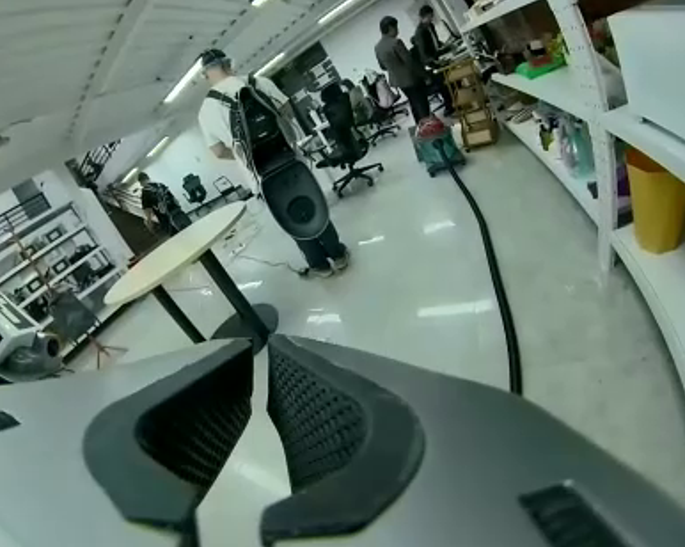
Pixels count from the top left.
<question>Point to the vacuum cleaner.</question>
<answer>[435, 146]</answer>
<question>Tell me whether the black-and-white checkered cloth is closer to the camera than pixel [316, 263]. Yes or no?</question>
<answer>I can't answer that: there isn't a black-and-white checkered cloth in the photo.</answer>
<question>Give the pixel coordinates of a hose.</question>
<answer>[492, 263]</answer>
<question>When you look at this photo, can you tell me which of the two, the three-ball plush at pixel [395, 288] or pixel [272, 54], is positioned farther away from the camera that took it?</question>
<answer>I don't see the three-ball plush anywhere in the frame.</answer>
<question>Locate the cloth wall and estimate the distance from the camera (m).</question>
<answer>I can't tell, because I don't see any cloth wall.</answer>
